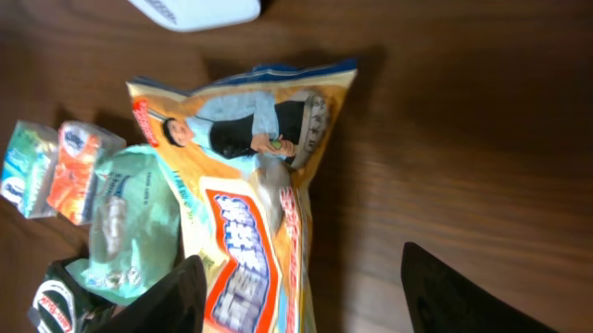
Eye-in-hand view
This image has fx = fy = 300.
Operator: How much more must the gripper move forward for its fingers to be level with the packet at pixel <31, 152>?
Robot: 0.161 metres.
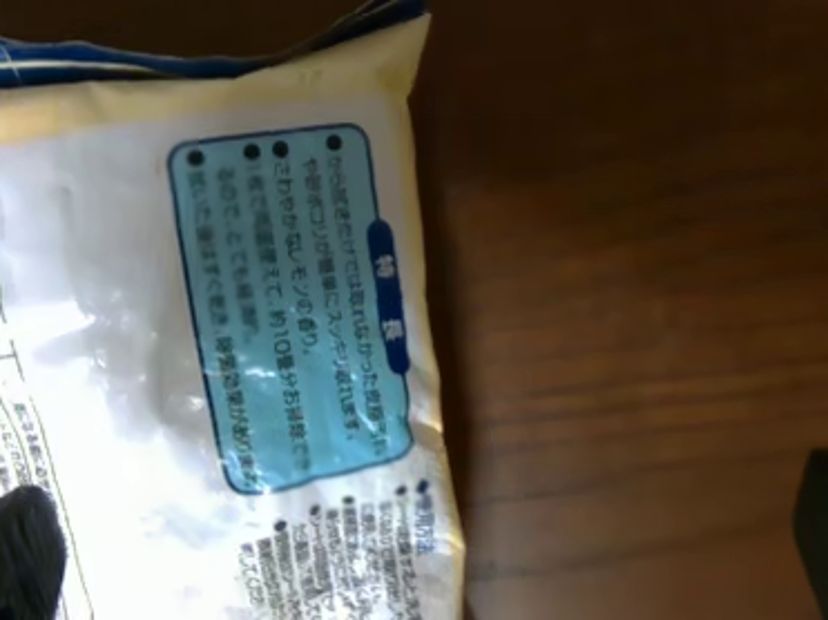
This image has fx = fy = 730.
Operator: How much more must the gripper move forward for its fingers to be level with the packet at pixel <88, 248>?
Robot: 0.044 metres.
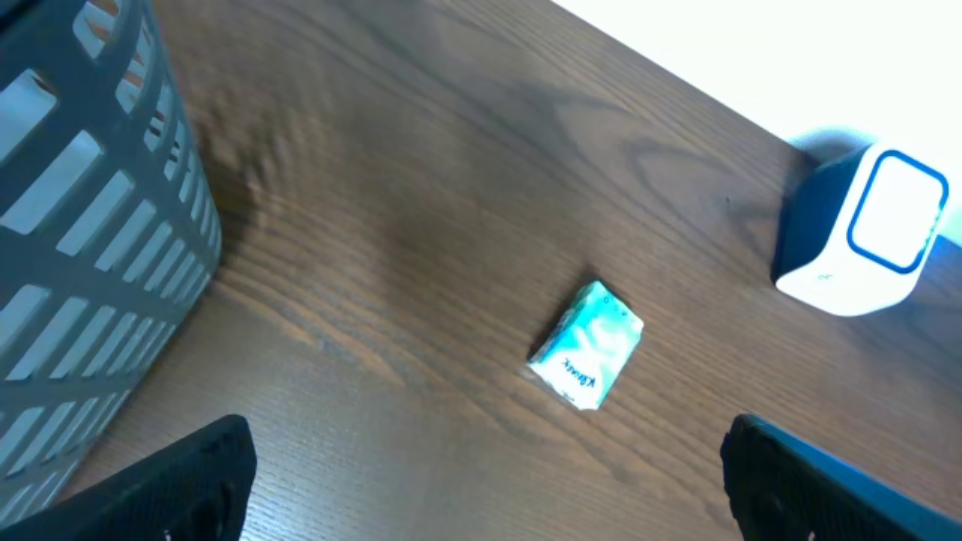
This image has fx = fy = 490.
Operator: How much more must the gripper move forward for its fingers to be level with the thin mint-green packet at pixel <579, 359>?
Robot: 0.198 metres.
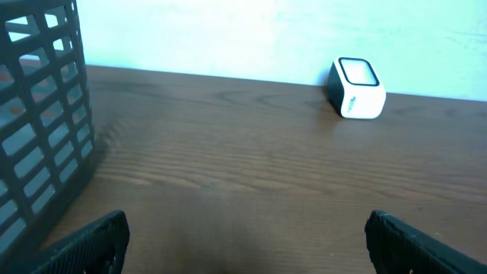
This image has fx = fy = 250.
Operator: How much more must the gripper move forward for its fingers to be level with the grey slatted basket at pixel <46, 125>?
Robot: 0.117 metres.
